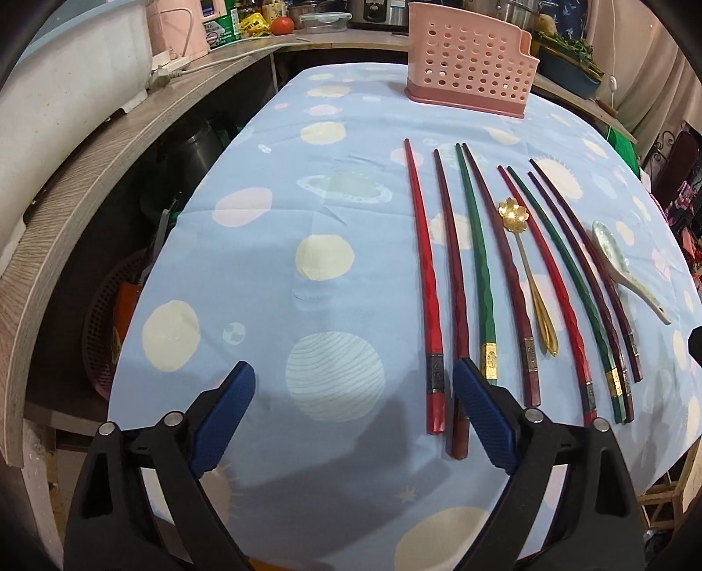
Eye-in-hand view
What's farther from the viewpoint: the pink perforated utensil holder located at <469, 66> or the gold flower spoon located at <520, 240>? The pink perforated utensil holder.
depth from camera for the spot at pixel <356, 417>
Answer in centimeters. 11.6 cm.
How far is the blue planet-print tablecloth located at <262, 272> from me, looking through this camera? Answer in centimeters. 15.6 cm.
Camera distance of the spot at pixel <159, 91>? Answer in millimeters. 237 mm.
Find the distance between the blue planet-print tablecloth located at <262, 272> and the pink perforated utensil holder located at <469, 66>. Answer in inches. 13.6 in.
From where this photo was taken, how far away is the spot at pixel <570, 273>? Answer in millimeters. 152 mm.
